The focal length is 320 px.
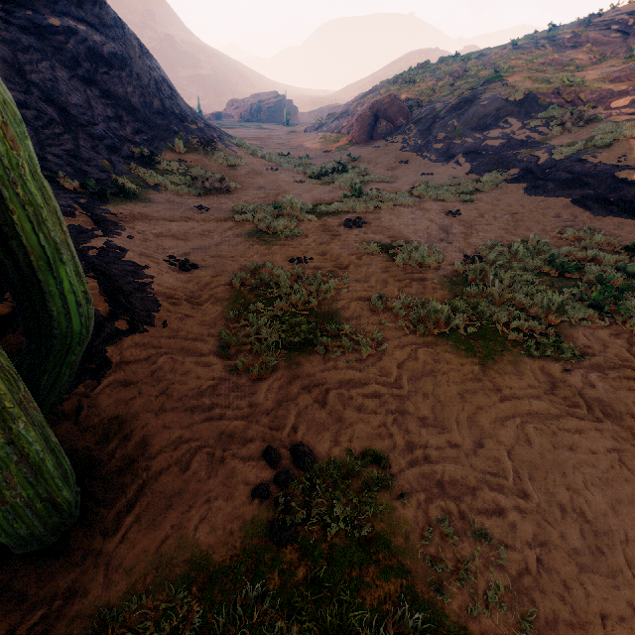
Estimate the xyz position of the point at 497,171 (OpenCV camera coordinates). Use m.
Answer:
(7.07, -5.75, 12.47)

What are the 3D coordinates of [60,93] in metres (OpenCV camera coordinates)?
(-8.19, -7.12, 10.10)

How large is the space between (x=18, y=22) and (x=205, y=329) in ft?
46.8

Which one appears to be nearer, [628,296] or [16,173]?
[16,173]

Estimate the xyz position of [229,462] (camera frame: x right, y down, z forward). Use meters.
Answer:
(-0.75, 1.24, 2.72)

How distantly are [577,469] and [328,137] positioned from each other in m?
27.0

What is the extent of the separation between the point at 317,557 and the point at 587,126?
17.0 meters

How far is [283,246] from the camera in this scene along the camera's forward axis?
7113 millimetres

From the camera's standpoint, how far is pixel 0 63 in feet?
28.6

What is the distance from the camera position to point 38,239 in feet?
5.86

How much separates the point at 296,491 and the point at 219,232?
21.9 feet

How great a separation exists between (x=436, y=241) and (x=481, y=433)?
5.45 meters

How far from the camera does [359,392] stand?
347 centimetres

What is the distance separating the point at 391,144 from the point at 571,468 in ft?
66.0

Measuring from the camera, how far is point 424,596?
6.66 ft

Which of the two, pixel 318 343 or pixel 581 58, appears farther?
pixel 581 58

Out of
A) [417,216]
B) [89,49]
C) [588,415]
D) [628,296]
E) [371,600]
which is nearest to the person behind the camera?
[371,600]

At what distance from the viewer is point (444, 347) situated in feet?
13.7

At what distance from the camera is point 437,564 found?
215cm

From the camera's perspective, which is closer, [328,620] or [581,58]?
[328,620]

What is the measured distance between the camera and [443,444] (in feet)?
9.69

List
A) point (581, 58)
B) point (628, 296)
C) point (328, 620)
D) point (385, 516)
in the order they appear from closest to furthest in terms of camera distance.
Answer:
point (328, 620), point (385, 516), point (628, 296), point (581, 58)

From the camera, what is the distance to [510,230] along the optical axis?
8.31 metres
